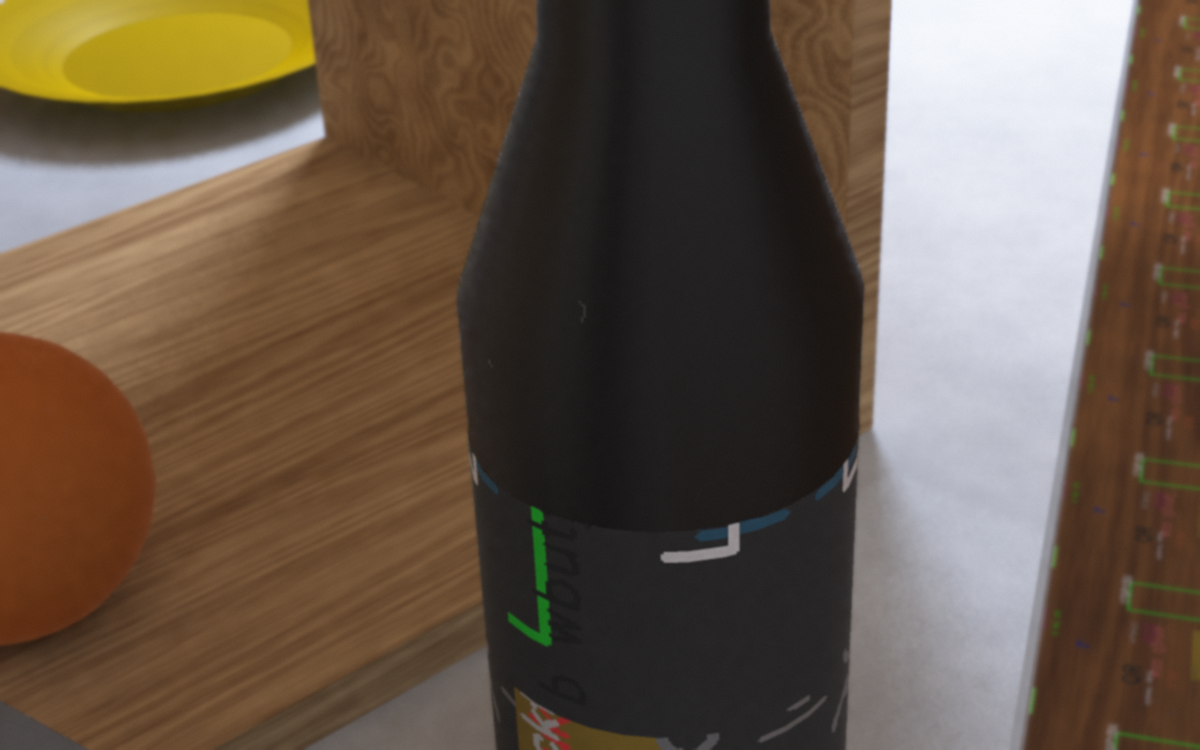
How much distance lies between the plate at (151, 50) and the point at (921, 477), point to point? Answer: 39.4 cm
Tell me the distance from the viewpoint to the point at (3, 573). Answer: 37.2 cm
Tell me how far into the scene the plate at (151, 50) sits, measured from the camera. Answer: 72.9 cm
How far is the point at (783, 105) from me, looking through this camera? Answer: 25.2 cm
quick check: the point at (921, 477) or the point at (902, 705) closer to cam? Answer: the point at (902, 705)
